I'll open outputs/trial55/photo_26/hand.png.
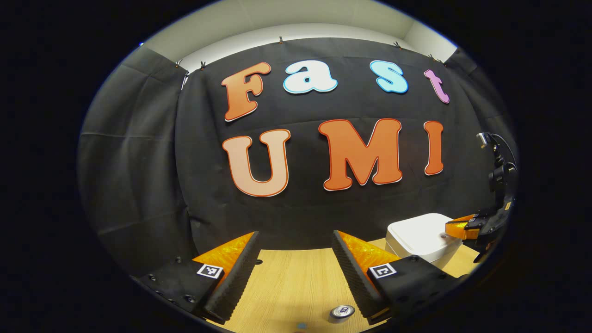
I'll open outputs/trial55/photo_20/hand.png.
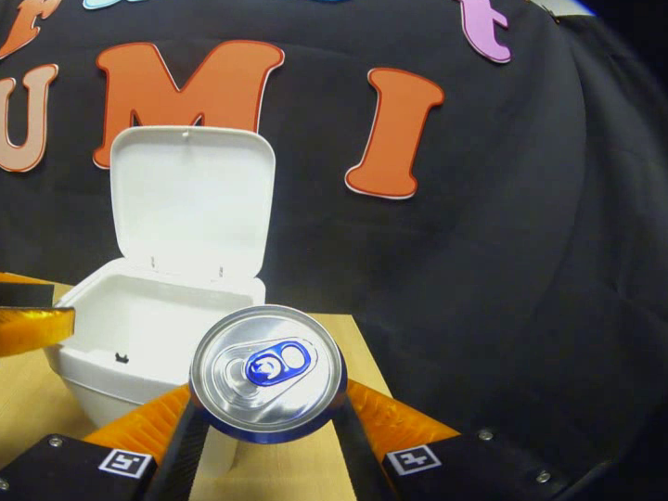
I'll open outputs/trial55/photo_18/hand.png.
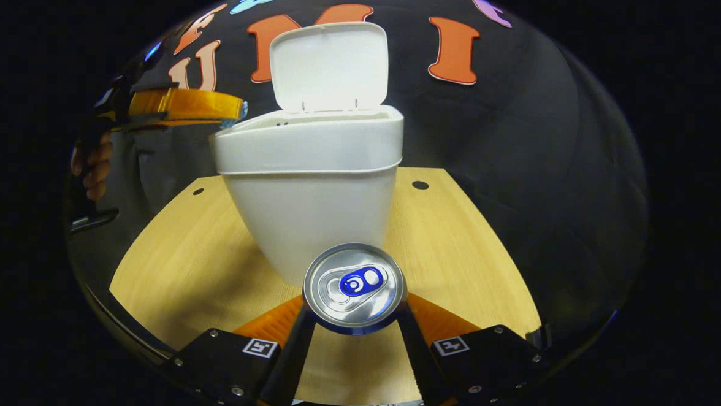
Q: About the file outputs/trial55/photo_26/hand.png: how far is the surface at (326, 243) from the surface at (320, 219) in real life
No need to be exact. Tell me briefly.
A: Roughly 15 centimetres in a straight line.
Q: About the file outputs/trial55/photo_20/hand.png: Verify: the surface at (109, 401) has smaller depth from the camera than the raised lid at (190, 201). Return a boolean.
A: true
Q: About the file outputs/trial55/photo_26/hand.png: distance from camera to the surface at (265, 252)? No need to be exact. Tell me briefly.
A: Roughly 58 centimetres from the viewpoint.
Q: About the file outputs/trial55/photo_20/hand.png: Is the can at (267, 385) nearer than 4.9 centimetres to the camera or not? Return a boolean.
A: false
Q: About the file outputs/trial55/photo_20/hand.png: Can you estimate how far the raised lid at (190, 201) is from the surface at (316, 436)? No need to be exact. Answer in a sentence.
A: It's about 46 centimetres.
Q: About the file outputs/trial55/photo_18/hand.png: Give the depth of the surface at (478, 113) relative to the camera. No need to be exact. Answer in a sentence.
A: Its depth is about 48 centimetres.
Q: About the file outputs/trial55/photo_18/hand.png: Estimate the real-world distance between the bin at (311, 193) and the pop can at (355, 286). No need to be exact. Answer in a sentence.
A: They're about 10 centimetres apart.
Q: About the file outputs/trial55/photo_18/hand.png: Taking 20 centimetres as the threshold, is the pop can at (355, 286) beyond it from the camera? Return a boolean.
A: false
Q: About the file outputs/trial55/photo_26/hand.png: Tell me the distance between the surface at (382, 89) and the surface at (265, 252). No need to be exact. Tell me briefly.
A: Best guess: 98 centimetres.
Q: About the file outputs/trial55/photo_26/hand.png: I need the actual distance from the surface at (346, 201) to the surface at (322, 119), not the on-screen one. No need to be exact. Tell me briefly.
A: Close to 37 centimetres.
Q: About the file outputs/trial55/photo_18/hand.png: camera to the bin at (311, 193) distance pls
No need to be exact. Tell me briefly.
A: Somewhere near 18 centimetres.
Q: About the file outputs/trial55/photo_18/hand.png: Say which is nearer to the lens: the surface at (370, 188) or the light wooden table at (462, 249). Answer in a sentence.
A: The surface at (370, 188) is nearer the lens.
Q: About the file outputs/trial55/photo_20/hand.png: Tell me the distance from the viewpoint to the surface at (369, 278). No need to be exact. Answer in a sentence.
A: It's about 70 centimetres away.
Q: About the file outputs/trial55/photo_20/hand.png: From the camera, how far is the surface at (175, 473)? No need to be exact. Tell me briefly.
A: Maybe 6 centimetres.
